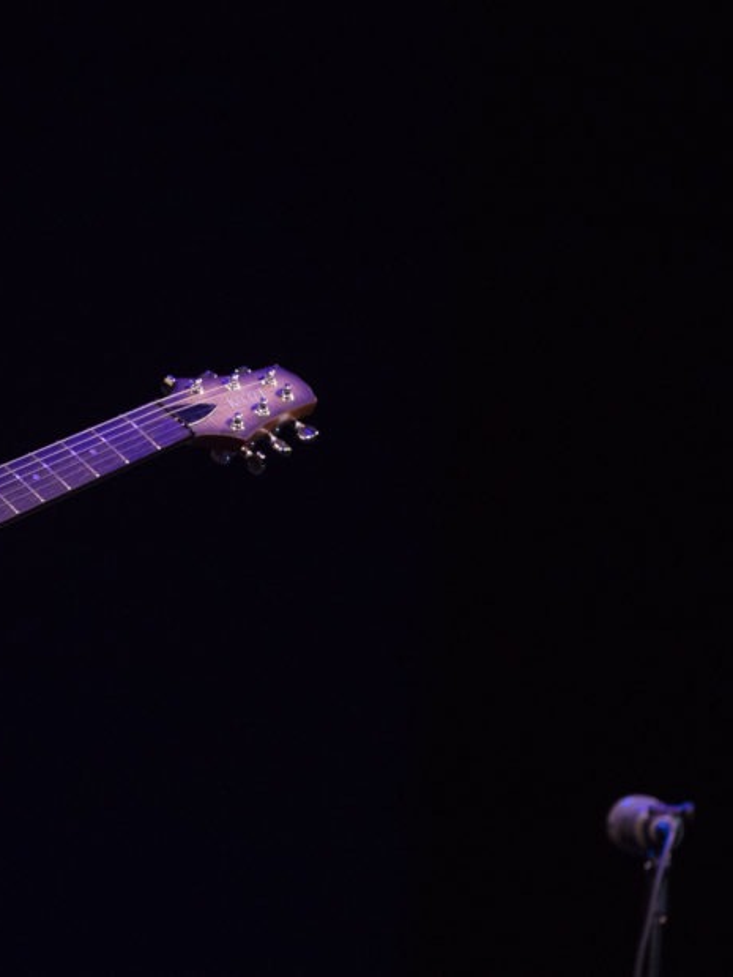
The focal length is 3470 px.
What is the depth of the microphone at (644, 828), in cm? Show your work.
Edges: (606, 814), (693, 814)
Actual size across the view ~ 16.2 cm
Size in the image = 693 - 606 = 87 px
Distance from the camera = focal length * actual size / size in the image = 3470 * 16.2 / 87 = 646.1 cm
